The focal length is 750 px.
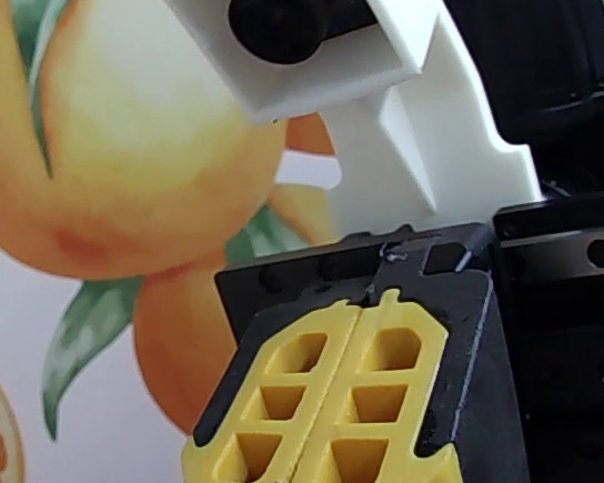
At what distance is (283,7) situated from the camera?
4.93 inches

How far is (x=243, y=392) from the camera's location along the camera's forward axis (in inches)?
5.26

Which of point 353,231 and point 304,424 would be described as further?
point 353,231

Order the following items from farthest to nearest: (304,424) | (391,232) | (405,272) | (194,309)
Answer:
(194,309) > (391,232) > (405,272) > (304,424)

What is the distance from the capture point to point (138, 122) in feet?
1.997

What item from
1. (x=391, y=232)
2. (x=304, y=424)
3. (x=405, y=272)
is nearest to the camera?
(x=304, y=424)

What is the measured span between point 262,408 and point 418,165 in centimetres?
6.4

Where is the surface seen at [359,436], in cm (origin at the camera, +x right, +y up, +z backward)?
(0.9, -2.9, -11.2)

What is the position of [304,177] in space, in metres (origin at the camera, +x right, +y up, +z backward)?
(0.003, 0.053, -0.628)

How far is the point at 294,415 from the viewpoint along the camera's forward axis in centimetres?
12.2

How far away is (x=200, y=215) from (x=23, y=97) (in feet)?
0.595

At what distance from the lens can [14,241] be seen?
0.630 m

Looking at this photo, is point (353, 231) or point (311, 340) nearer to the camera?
point (311, 340)

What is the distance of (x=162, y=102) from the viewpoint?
0.605 metres

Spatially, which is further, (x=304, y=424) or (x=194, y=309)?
(x=194, y=309)

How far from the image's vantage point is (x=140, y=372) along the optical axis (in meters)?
0.669

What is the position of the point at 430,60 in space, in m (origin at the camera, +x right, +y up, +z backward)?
(0.028, 0.038, -0.152)

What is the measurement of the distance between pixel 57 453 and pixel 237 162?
0.336 meters

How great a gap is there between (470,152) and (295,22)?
0.052 m

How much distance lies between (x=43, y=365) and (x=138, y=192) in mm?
190

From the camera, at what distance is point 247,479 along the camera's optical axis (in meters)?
0.124

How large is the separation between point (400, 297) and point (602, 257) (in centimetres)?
4.5

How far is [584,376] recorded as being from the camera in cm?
14.5
